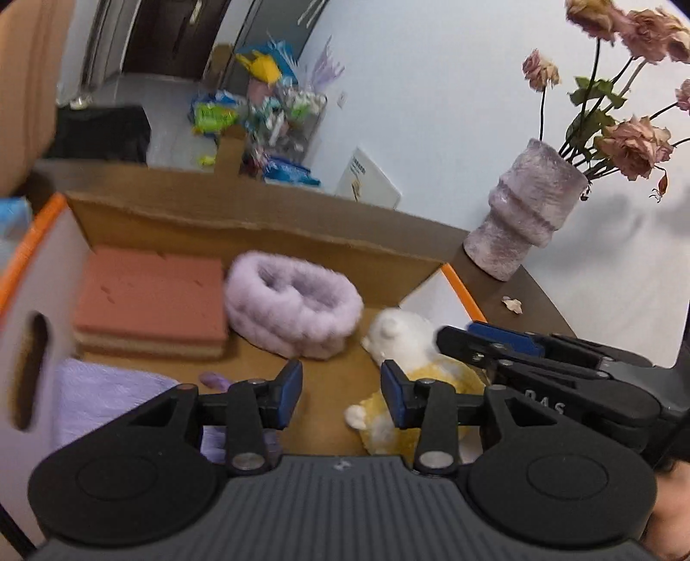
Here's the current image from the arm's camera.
[INFO] the surface at x=188, y=341 → the purple cloth @ x=108, y=392 length: 62mm
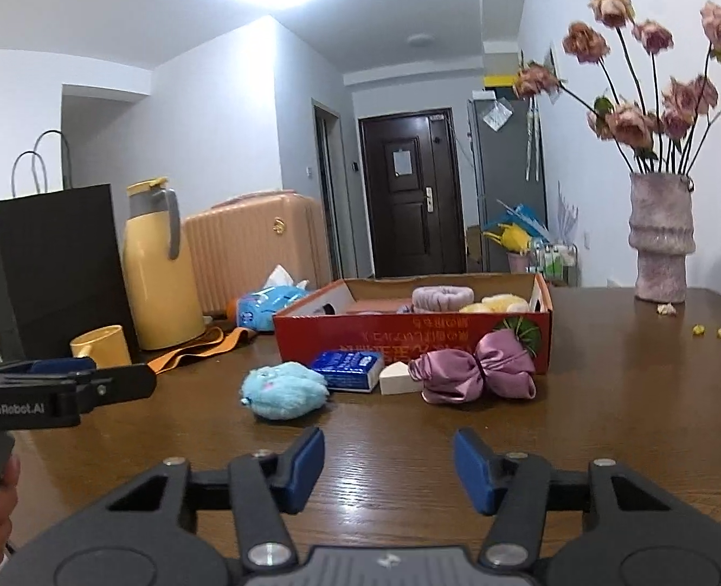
[INFO] the red box @ x=417, y=332 → the surface at x=653, y=433 length: 261mm
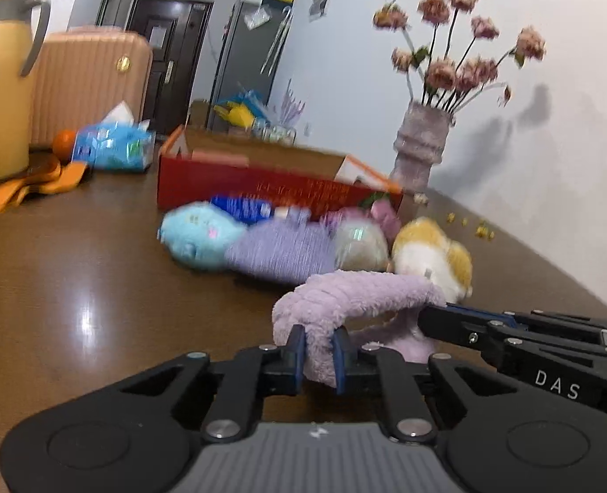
[INFO] the lilac fuzzy cloth @ x=357, y=293 → the blue tissue pack @ x=115, y=146 length: 463mm
